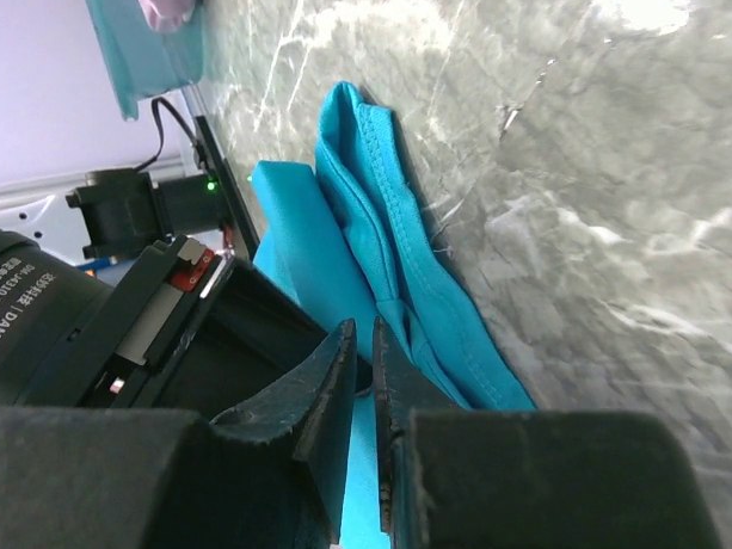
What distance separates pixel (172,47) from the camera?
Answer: roughly 18.9 inches
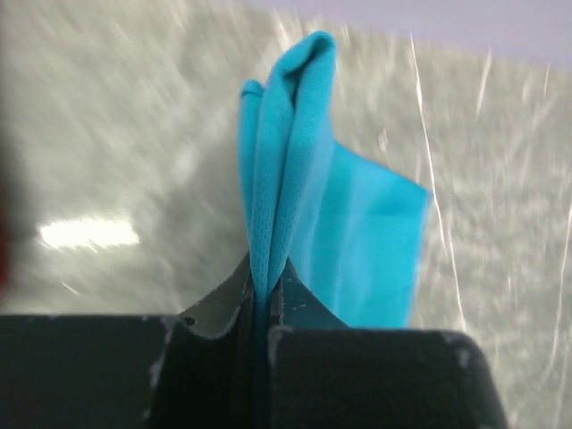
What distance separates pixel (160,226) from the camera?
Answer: roughly 8.9 inches
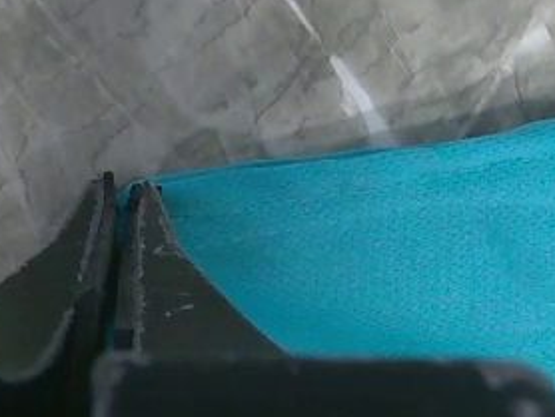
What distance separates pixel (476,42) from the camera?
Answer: roughly 6.6 inches
